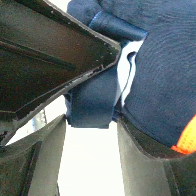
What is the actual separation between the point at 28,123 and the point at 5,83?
330 millimetres

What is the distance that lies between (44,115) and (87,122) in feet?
0.623

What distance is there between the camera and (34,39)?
3.27 inches

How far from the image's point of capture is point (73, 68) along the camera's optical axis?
0.105 metres

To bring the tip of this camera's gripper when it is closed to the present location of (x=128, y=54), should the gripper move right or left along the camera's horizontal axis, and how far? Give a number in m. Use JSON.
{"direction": "right", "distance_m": 0.026}

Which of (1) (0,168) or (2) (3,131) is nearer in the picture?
(1) (0,168)

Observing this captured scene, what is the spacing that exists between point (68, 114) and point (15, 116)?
5.2cm

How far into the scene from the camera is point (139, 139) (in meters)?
0.091

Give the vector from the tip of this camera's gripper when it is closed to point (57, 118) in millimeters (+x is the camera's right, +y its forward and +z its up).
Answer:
(-24, -16, 3)

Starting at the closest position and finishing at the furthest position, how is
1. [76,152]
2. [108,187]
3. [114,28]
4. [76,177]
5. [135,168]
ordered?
[135,168]
[114,28]
[108,187]
[76,152]
[76,177]

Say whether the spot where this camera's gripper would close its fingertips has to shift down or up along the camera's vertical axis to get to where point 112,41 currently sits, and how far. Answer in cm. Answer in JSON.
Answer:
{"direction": "up", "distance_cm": 5.3}

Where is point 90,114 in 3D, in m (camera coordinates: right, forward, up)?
(-0.005, 0.131, -0.012)

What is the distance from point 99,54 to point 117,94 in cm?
3.1

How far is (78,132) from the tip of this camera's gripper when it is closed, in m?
0.084

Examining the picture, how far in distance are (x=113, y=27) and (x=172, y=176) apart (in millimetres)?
89

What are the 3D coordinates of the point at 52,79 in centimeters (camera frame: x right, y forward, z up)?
(-2.5, 9.9, 1.0)

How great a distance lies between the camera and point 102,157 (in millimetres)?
200

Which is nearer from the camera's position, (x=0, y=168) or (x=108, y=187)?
(x=0, y=168)

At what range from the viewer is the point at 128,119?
125 mm

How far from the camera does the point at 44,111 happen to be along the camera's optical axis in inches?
11.89

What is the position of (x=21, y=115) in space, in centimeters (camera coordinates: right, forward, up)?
(-3.9, 9.1, -0.9)

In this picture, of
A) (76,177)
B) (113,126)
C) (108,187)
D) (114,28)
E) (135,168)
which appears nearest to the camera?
(135,168)

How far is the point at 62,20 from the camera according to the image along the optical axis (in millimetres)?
88

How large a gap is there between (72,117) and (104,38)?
0.202ft

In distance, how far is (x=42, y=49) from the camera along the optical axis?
0.289 feet

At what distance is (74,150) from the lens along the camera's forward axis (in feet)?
0.837
